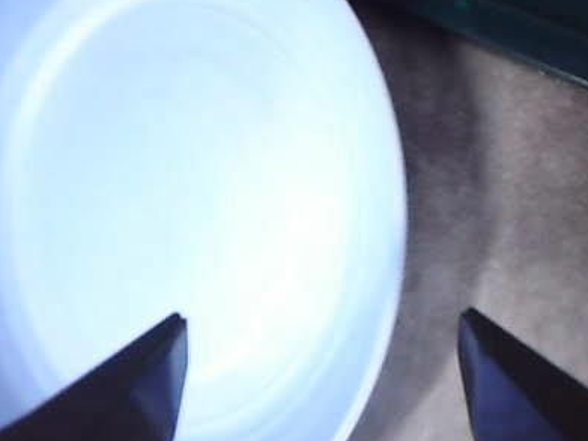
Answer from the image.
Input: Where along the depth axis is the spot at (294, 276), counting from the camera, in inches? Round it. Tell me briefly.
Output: In this image, the depth of the spot at (294, 276) is roughly 8in.
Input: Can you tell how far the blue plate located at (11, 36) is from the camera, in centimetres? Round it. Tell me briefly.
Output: The blue plate located at (11, 36) has a depth from the camera of 24cm.
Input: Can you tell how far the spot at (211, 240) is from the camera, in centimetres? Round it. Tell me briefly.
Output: The range from the camera to the spot at (211, 240) is 21cm.
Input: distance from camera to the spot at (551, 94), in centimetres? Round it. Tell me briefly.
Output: Measured from the camera, the spot at (551, 94) is 16cm away.
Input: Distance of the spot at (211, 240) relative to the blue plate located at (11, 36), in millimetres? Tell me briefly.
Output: The distance of the blue plate located at (11, 36) from the spot at (211, 240) is about 102mm.
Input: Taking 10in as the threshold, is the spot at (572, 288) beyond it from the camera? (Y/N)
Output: N
